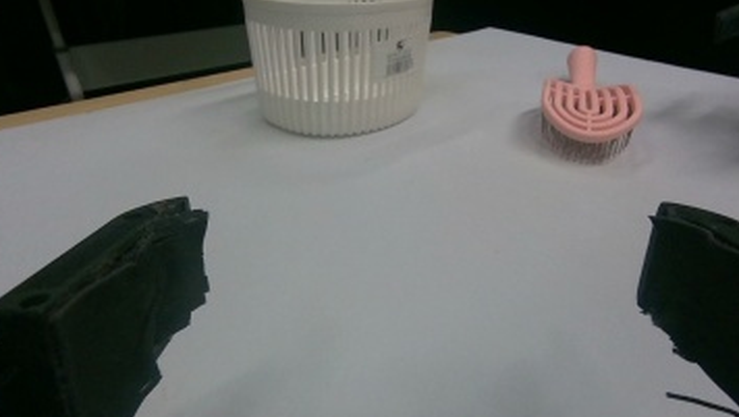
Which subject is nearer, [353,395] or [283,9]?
[353,395]

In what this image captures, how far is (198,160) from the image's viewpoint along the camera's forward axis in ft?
1.073

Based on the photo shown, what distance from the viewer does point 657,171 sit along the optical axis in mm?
326

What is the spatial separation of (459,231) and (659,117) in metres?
0.285

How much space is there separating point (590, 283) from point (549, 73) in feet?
1.229

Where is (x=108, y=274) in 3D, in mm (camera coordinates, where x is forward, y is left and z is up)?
(64, 37, -9)

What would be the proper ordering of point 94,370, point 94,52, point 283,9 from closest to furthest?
point 94,370, point 283,9, point 94,52

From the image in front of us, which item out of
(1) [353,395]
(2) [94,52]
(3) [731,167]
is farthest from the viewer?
(2) [94,52]

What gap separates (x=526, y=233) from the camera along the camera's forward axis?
0.259 m

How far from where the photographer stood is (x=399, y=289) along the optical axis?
0.220 meters

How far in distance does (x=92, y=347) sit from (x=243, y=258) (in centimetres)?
17.8

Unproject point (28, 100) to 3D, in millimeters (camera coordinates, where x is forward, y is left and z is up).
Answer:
(1435, 1089, 345)

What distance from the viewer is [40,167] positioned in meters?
0.315

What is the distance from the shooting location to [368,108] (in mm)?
354

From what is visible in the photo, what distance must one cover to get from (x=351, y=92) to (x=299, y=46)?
0.163ft

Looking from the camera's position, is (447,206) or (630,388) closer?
(630,388)

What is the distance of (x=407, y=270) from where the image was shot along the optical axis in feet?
0.759

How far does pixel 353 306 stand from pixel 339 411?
5.3cm

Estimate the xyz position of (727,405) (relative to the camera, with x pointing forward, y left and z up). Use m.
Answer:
(0.170, -0.136, -0.075)

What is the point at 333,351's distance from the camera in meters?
0.188

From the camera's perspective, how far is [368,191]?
29.4 centimetres

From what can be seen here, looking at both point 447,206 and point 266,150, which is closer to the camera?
point 447,206

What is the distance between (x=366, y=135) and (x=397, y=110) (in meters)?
0.034
